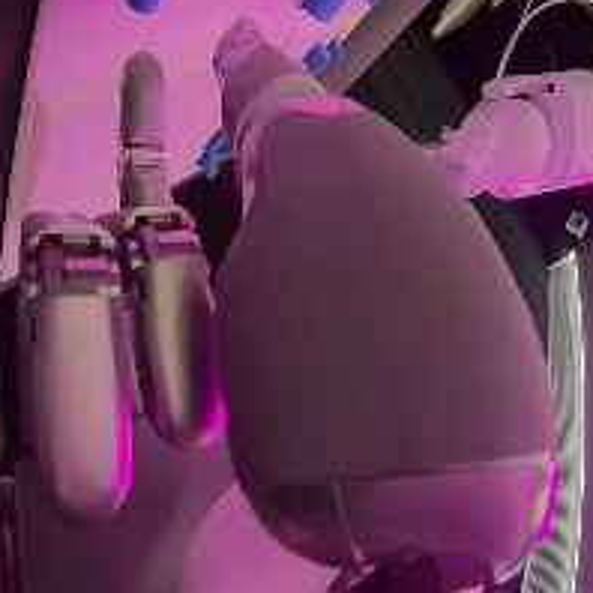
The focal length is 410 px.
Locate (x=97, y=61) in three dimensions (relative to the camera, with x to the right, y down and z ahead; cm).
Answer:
(-8.7, -8.1, 14.8)

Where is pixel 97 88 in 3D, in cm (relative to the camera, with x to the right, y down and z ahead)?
(-9.5, -7.8, 16.5)

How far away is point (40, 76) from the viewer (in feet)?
0.413

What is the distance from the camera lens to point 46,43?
11.4cm

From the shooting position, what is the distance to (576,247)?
305.9 centimetres

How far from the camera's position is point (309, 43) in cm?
32.7

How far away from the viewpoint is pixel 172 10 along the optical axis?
0.511ft

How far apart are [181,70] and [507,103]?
1.190ft

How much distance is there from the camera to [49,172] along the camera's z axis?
0.198 meters

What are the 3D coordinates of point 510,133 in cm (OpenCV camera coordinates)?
(23.3, -12.5, 39.0)

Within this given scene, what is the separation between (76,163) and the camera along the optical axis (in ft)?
0.705

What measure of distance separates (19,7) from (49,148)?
92mm

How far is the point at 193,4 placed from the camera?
16.4 cm

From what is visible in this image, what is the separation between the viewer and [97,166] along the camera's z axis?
24.4 centimetres
